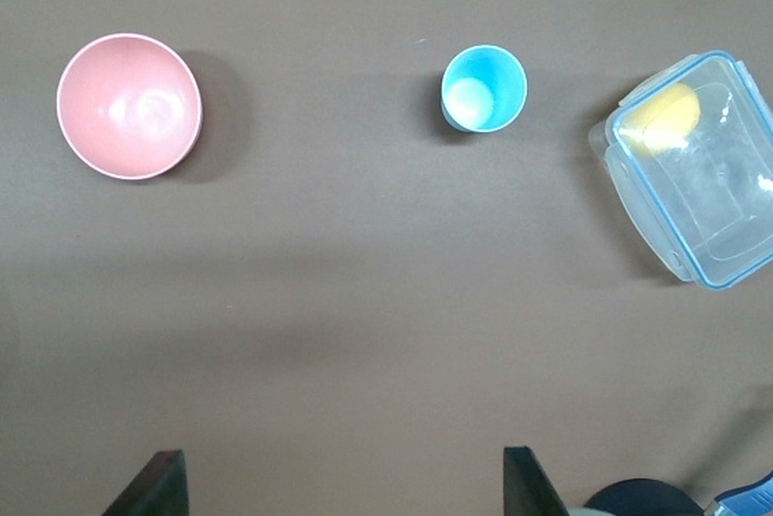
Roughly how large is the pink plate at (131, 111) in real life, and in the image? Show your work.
True size ≈ 13.9 cm
Opposite edges: (129, 34), (129, 178)
Apparent size = 178 - 34 = 144 px
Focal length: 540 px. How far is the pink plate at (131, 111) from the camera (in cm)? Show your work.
Distance = focal length · true size / apparent size = 540 · 13.9 / 144 = 52.1 cm
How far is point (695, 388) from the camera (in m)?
0.594
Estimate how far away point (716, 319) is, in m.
0.586
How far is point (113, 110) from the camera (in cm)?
54.4
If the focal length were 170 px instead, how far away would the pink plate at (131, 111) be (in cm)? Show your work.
Distance = focal length · true size / apparent size = 170 · 13.9 / 144 = 16.4 cm
